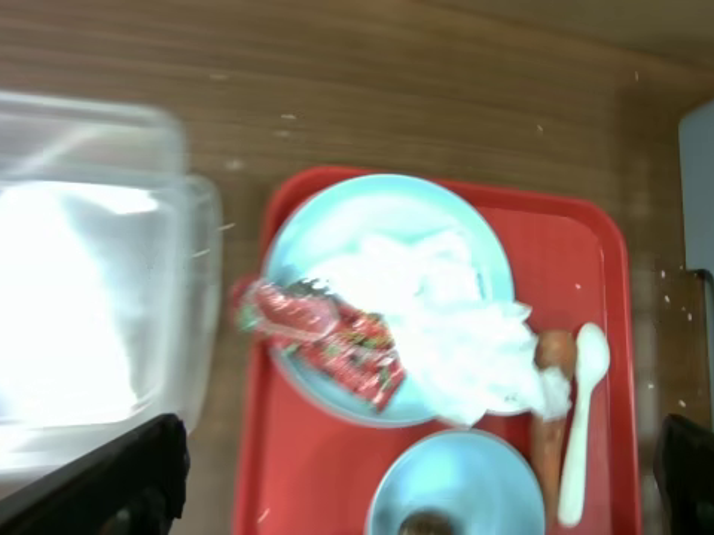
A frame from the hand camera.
How far in front of the end effector tip, along its axis, is the slim white plastic spoon at (591, 339) (m)? Number only.
0.265
Along the approach axis only, how far from the fingertips to the red tray at (316, 461) (m)? Number only.
0.173
Check whether the slim white plastic spoon at (591, 339) lies right of the TCP. Reply YES or NO.
YES
If I want the fingers aimed exactly at the red tray at (316, 461), how do I shift them without going forward (m)?
left: 0.076 / down: 0.199
